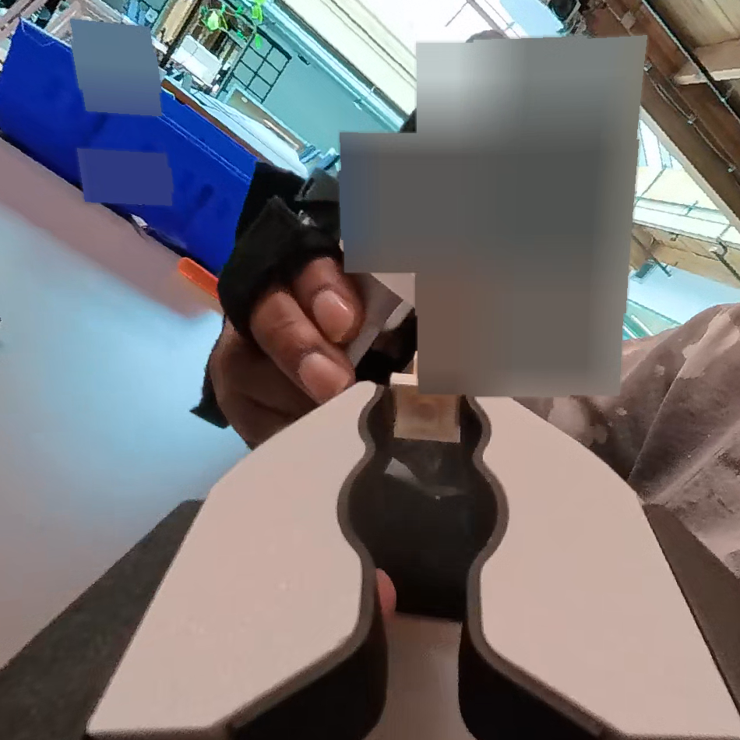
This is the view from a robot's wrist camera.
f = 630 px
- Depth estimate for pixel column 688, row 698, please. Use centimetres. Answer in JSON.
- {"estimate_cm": 6.0}
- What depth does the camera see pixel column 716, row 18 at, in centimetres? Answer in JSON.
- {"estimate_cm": 453.6}
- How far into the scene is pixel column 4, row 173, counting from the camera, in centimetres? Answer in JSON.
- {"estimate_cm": 57.4}
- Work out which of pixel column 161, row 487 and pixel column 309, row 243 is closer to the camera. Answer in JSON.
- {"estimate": "pixel column 309, row 243"}
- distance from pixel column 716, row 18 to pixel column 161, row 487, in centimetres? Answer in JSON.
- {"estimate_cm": 555.4}
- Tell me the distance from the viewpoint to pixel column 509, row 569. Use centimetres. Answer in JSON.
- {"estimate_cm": 7.8}
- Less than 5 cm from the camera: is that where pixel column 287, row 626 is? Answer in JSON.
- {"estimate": false}
